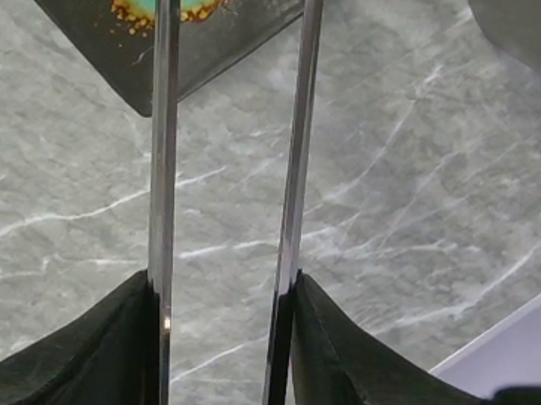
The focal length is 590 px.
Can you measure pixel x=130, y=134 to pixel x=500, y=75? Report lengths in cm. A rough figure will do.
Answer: Roughly 18 cm.
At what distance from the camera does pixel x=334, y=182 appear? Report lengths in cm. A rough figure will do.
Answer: Roughly 30 cm.
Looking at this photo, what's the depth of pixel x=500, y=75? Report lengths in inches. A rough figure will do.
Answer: That's 11 in.
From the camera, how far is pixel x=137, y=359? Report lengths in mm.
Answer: About 118 mm from the camera.
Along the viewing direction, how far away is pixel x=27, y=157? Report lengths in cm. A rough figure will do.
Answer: 27 cm or so.
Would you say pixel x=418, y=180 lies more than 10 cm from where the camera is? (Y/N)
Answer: Y
